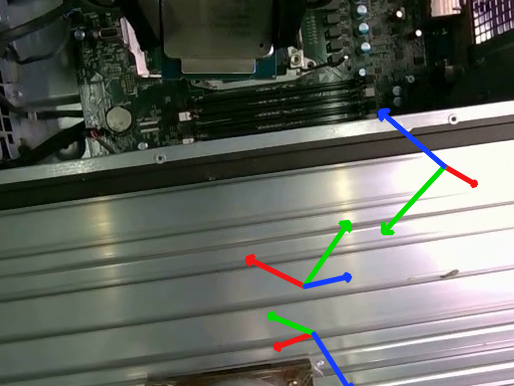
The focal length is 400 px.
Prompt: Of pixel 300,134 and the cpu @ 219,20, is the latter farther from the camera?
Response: No.

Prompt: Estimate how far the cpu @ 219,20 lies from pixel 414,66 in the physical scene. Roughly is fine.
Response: 9 in.

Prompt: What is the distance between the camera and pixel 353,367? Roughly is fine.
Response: 15 in.

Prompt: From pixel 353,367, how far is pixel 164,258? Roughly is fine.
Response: 8 in.

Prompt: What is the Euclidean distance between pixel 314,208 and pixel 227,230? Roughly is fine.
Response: 3 in.

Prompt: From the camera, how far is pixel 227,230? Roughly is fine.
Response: 15 in.

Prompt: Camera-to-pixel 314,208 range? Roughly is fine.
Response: 15 in.

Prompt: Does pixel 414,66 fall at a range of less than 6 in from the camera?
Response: No.

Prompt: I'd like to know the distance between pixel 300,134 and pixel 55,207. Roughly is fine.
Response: 11 in.

